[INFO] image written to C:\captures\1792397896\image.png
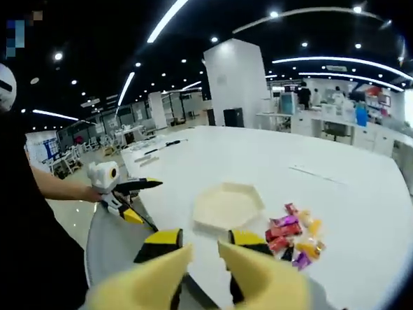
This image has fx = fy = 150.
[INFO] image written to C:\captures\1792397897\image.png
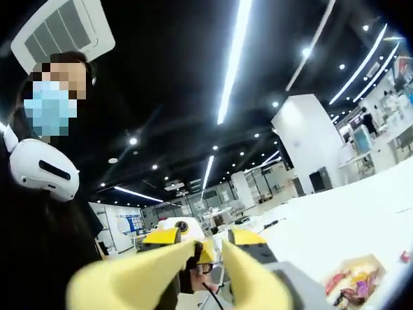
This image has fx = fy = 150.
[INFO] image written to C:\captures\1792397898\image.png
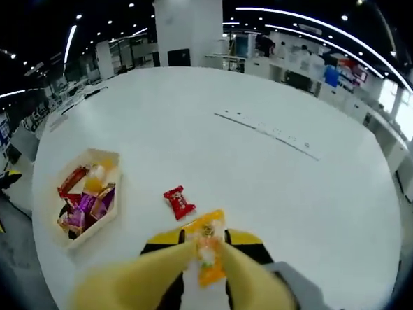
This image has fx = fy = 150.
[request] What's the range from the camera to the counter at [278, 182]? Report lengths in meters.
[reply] 0.219
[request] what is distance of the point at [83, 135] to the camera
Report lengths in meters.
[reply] 0.349
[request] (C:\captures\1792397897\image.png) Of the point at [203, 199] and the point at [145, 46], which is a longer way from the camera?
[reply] point at [203, 199]
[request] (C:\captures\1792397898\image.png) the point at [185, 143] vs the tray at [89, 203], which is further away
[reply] point at [185, 143]
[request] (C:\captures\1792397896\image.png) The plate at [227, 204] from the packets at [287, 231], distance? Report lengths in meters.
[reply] 0.202
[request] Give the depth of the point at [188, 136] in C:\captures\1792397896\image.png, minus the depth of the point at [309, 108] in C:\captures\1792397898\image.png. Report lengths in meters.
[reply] 1.085
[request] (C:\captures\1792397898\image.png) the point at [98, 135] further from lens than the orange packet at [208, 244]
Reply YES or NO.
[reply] YES
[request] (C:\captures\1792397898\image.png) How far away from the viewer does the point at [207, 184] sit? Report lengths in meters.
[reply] 0.220
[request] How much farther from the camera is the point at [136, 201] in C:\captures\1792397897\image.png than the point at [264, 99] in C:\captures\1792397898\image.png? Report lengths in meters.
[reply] 4.036
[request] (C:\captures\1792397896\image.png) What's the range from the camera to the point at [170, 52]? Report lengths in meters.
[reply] 3.011
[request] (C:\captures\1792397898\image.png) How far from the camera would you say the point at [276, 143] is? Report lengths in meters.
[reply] 0.292
